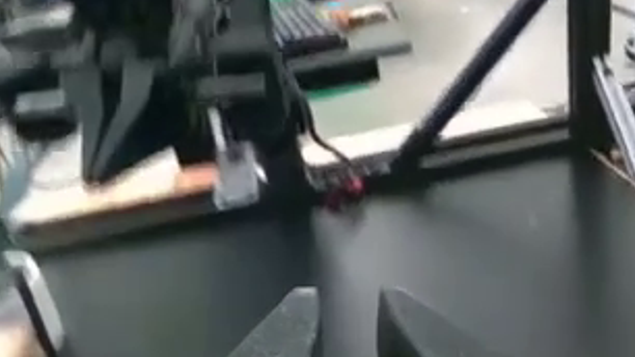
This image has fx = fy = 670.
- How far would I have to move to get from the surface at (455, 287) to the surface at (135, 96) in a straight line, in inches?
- Looks like 13.4 in.
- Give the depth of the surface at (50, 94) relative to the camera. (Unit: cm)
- It's about 42.4 cm away.
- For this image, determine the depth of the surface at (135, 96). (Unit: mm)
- I'd estimate 381 mm.
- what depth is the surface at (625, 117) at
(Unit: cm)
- The camera is 74.4 cm from the surface at (625, 117).
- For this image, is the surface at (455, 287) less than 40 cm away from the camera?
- No.
